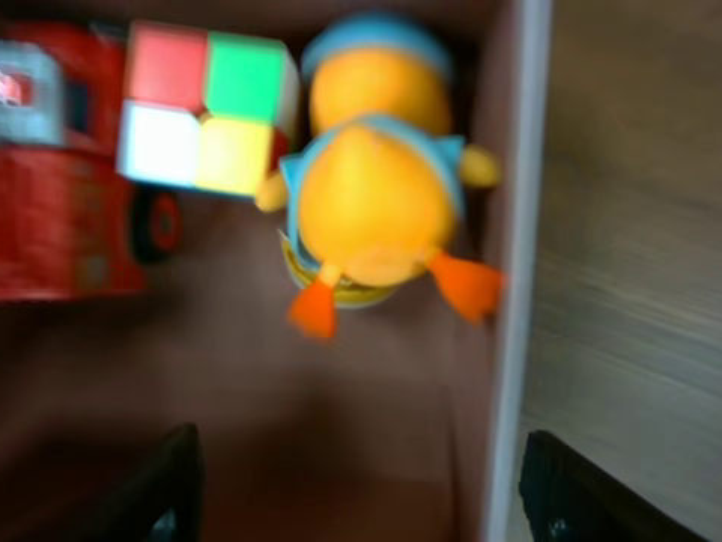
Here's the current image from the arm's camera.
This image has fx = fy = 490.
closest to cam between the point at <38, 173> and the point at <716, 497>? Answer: The point at <38, 173>.
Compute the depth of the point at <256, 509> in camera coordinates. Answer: 202 millimetres.
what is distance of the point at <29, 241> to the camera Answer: 153 millimetres.
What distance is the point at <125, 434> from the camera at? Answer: 227 millimetres.
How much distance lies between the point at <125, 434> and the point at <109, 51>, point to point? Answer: 163 millimetres.
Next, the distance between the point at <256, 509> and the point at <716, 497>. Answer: 205 millimetres.
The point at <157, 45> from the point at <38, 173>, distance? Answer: 55 millimetres.
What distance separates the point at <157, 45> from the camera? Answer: 158 millimetres.
